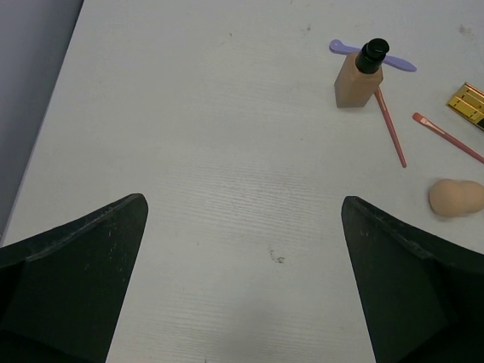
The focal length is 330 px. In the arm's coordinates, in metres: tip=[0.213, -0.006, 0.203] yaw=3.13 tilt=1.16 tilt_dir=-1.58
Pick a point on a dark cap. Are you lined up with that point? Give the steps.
Dark cap: pixel (371, 58)
Where the gripper would land, going straight down: (250, 234)
Offset right in the image ≈ 0.105 m
Offset up in the image ≈ 0.146 m
Image right, in the arm's axes = (cos(yaw), sin(yaw)) = (cos(3.13), sin(3.13)) = (-1.000, 0.012)
Image up, in the arm's axes = (-sin(yaw), cos(yaw)) = (-0.012, -1.000)
Move = offset right · image right + offset up · image up = 0.105 · (-1.000, 0.012) + 0.146 · (-0.012, -1.000) = (-0.107, -0.145) m
Goal = tip + move = (0.213, -0.006) + (-0.107, -0.145) = (0.106, -0.151) m
Length of the move = √((-0.107)² + (-0.145)²) = 0.180 m
Lined up (within 0.02 m)? 0.180 ≥ 0.02, so no
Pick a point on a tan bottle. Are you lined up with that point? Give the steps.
Tan bottle: pixel (359, 79)
Where the gripper would land, going straight down: (250, 234)
Offset right in the image ≈ 0.102 m
Offset up in the image ≈ 0.140 m
Image right, in the arm's axes = (cos(yaw), sin(yaw)) = (cos(3.13), sin(3.13)) = (-1.000, 0.012)
Image up, in the arm's axes = (-sin(yaw), cos(yaw)) = (-0.012, -1.000)
Move = offset right · image right + offset up · image up = 0.102 · (-1.000, 0.012) + 0.140 · (-0.012, -1.000) = (-0.104, -0.139) m
Goal = tip + move = (0.213, -0.006) + (-0.104, -0.139) = (0.109, -0.145) m
Length of the move = √((-0.104)² + (-0.139)²) = 0.174 m
Lined up (within 0.02 m)? 0.174 ≥ 0.02, so no
